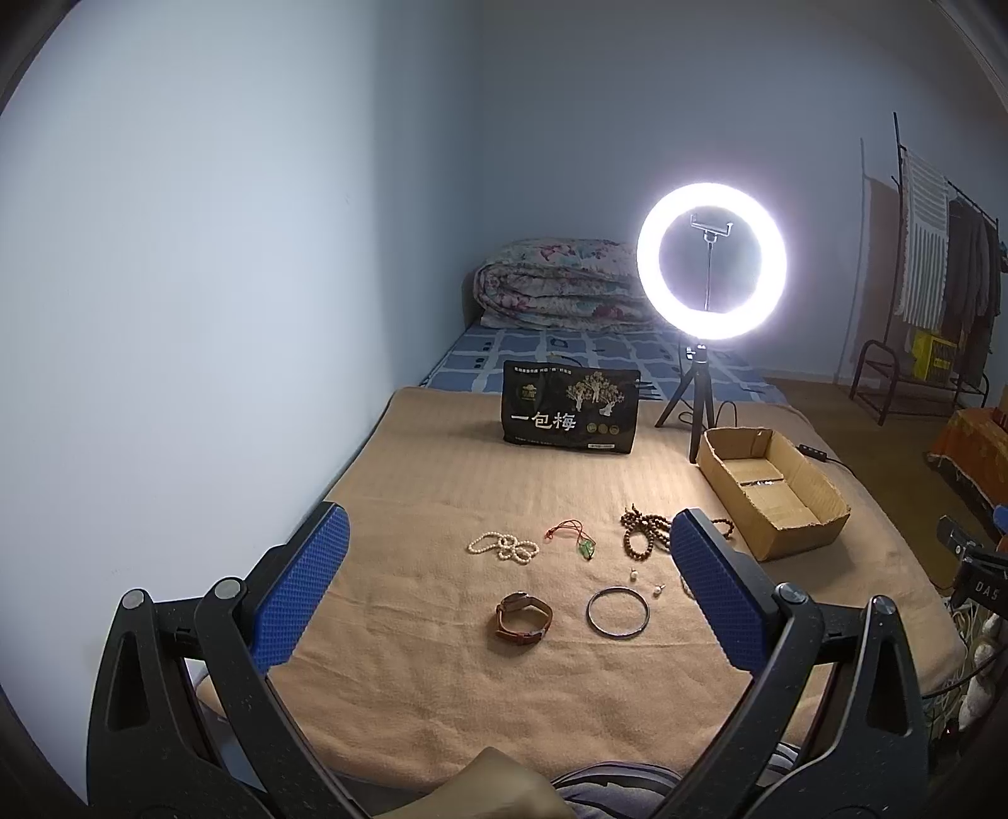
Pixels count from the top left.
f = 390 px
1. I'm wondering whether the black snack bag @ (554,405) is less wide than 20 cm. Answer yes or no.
yes
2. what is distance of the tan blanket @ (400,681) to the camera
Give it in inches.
11.6 in
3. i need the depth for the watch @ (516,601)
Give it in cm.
37.5 cm
